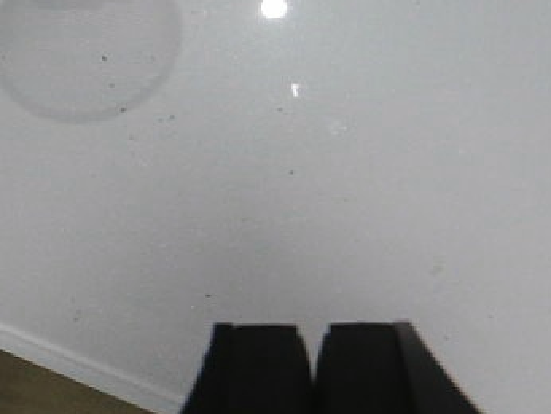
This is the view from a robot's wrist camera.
What is the distance between the camera and the spot at pixel (125,144)? Roughly is fine.
=> It's about 0.37 m away.
How far does the camera sit from the spot at pixel (150,236)? Roughly is fine.
=> 0.36 m or so.
How much further away from here is the spot at pixel (70,145) than the spot at pixel (414,411)? Roughly is fine.
=> Roughly 0.28 m farther from the camera.
